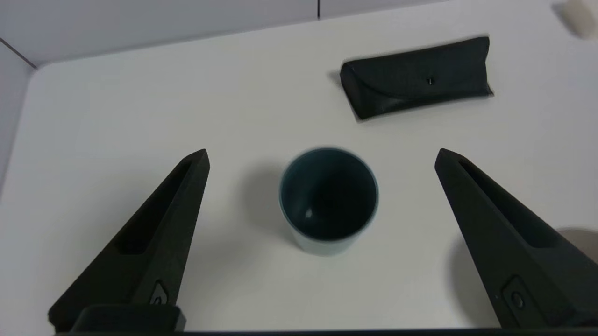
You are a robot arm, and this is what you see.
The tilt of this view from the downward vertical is 24 deg.
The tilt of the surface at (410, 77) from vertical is 69 deg.
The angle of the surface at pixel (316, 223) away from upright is 87 deg.
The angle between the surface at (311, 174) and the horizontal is 85 deg.
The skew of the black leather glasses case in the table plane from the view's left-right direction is 9 deg.
